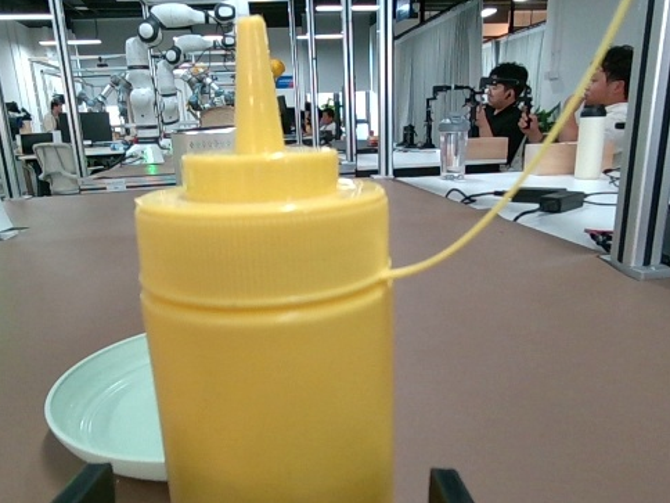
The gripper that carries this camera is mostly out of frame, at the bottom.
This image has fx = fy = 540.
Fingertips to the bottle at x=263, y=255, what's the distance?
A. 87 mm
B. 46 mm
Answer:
A
